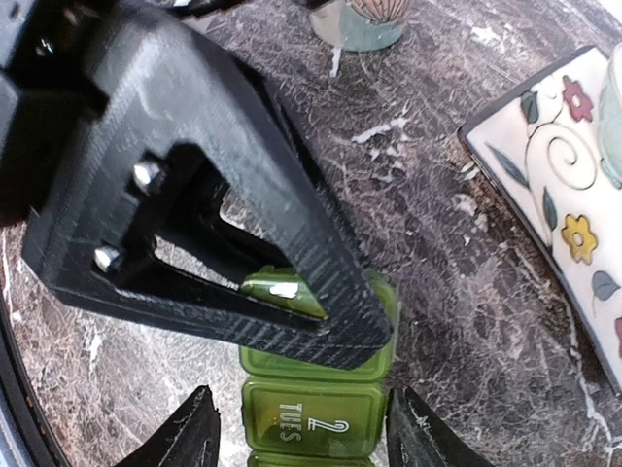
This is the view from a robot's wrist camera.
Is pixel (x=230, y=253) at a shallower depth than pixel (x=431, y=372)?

Yes.

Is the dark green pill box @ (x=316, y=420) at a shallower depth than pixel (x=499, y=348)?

Yes.

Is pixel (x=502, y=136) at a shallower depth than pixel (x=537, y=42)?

Yes.

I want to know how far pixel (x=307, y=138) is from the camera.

Around 20.4 cm.

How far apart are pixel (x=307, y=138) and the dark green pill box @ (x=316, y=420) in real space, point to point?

Around 16.4 cm.

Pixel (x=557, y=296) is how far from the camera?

Around 16.3 cm.

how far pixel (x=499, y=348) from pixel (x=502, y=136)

Around 12.8 cm.

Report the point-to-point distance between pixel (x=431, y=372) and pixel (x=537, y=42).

Around 28.5 cm.

